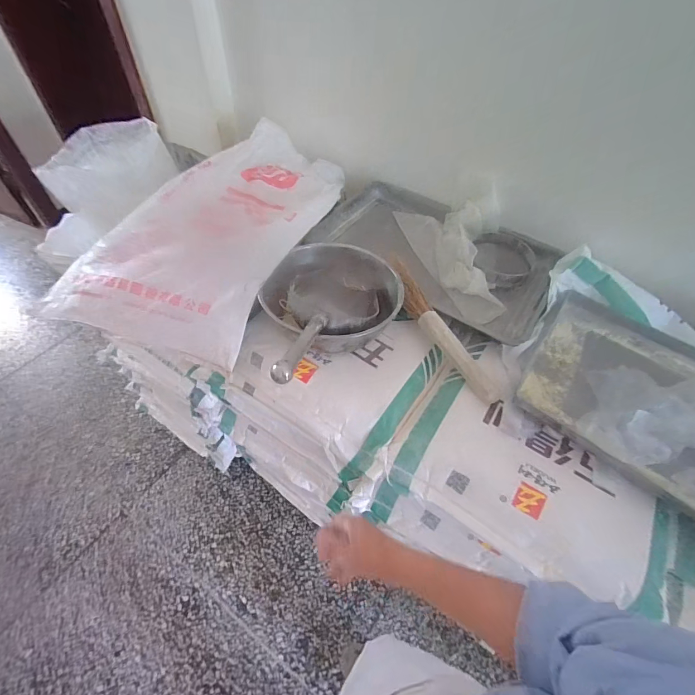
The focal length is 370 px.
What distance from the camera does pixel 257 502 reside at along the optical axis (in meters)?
1.397

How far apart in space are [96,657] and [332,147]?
5.856ft

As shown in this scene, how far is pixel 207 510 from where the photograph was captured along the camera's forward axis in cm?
137.2

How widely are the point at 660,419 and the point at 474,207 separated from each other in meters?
0.654

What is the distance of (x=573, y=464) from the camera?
0.644 metres

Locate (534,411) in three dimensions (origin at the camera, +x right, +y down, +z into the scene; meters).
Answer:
(0.341, 0.118, 0.677)

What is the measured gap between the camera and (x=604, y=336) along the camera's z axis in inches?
34.37

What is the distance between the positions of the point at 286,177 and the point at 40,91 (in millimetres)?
1876

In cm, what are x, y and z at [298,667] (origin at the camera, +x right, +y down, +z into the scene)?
(-14.3, 93.6, 108.6)

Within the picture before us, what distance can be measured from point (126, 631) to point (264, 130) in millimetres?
1618

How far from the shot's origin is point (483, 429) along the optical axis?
669 millimetres

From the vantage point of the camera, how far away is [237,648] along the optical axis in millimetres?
1116

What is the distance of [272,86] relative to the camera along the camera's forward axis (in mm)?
1283

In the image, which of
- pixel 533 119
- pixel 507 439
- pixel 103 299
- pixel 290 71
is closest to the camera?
pixel 507 439

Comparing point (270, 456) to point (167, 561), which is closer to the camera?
point (270, 456)

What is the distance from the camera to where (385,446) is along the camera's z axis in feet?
2.248

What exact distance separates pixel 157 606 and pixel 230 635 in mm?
258

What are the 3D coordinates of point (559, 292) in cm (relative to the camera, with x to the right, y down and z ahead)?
(50.8, -13.1, 88.8)

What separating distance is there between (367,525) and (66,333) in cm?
203.3

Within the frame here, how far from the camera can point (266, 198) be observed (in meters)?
1.003

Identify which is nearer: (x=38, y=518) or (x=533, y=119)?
(x=533, y=119)

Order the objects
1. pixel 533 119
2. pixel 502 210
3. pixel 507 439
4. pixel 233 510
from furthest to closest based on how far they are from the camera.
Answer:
pixel 233 510 → pixel 502 210 → pixel 533 119 → pixel 507 439
